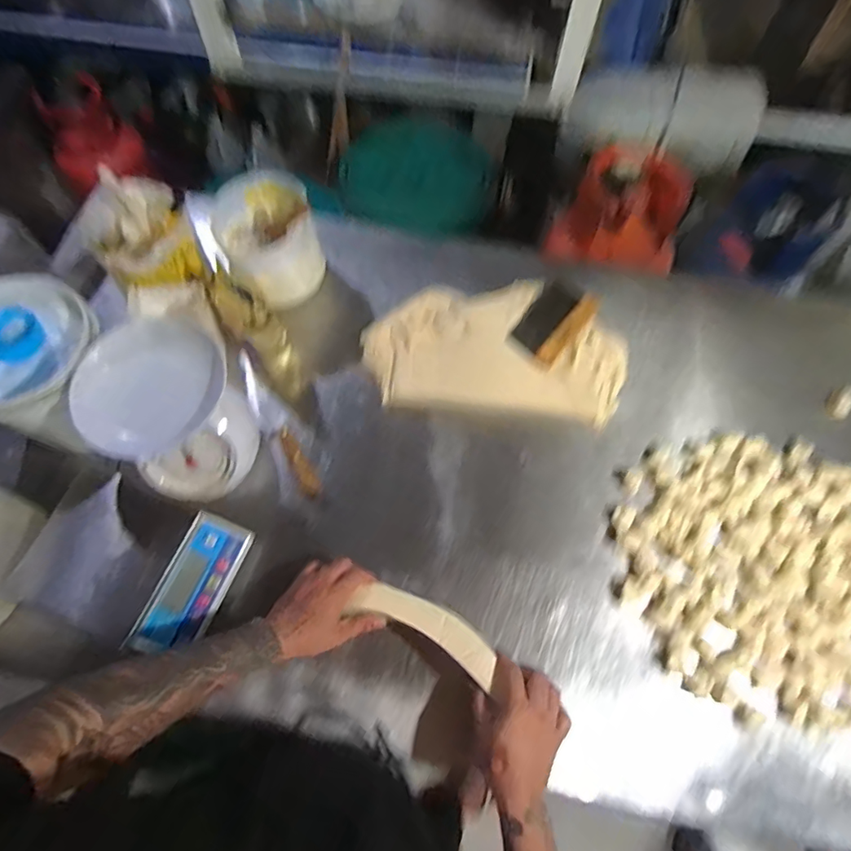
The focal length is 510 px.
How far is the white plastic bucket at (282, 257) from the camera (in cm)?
86.5
